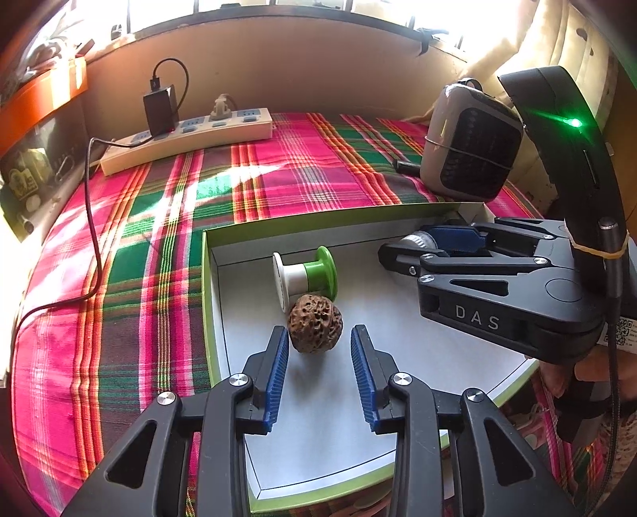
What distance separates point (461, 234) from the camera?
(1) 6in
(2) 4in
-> 1
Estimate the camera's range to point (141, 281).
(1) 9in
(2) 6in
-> 2
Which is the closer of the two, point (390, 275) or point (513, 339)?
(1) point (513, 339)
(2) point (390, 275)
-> 1
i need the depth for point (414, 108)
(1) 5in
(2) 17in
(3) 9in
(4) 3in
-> 2
